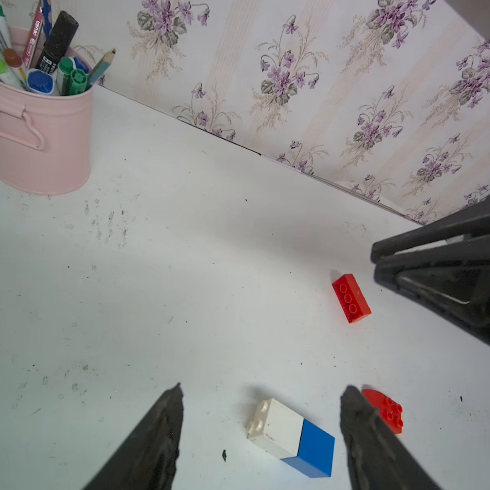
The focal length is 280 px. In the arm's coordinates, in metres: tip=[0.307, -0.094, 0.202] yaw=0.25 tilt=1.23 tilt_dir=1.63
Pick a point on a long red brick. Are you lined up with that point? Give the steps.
Long red brick: at (352, 297)
Spot straight below the gripper: (149, 458)
Gap right in the picture: about 0.246 m
Gap up in the picture: about 0.196 m
Picture right, in the arm's axes = (cos(yaw), sin(yaw)) = (cos(0.25), sin(0.25)) = (0.969, 0.247)
Picture up, in the arm's axes = (-sin(yaw), cos(yaw)) = (-0.247, 0.969)
Move = gap right * picture right + gap up * picture up = 0.246 * (0.969, 0.247) + 0.196 * (-0.247, 0.969) = (0.190, 0.251) m
New position = tip + move = (0.307, -0.094) + (0.190, 0.251) = (0.497, 0.157) m
Distance to move = sqrt(0.190^2 + 0.251^2) = 0.315 m
Lined up (within 0.02 m)? 0.315 >= 0.02, so no
